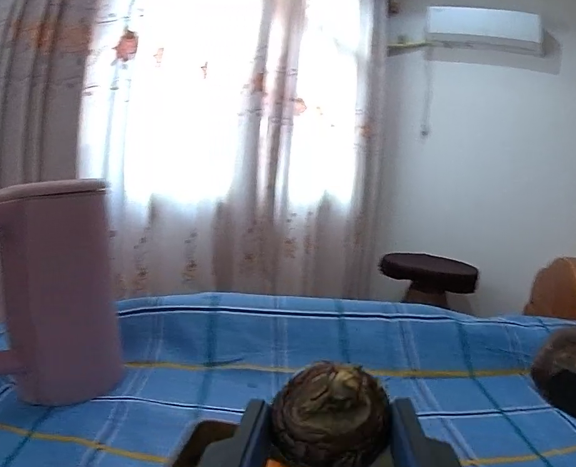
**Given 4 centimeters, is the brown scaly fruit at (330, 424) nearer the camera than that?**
no

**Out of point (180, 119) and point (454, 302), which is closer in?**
point (180, 119)

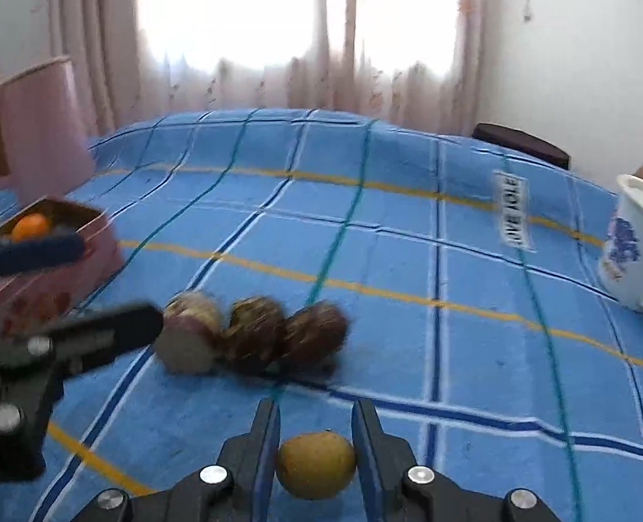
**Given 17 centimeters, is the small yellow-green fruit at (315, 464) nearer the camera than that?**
yes

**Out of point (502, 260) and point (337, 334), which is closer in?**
point (337, 334)

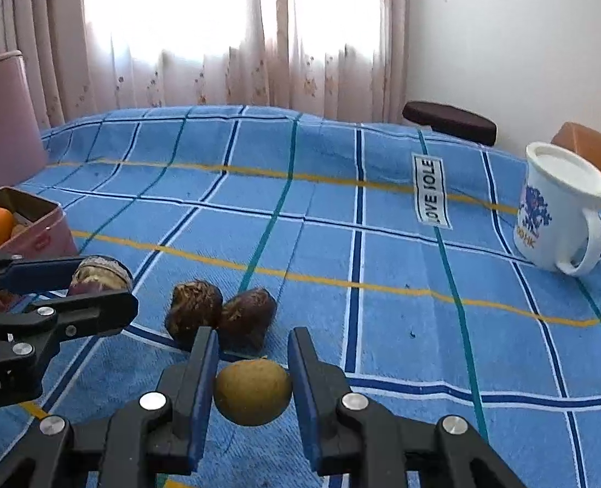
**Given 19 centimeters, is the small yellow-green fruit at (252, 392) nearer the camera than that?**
yes

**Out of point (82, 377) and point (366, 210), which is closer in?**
point (82, 377)

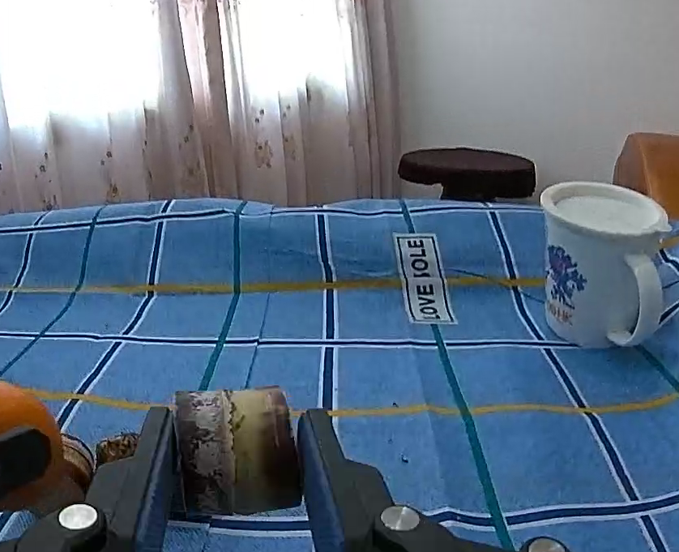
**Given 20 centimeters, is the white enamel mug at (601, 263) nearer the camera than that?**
no

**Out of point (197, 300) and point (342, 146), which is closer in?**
point (197, 300)

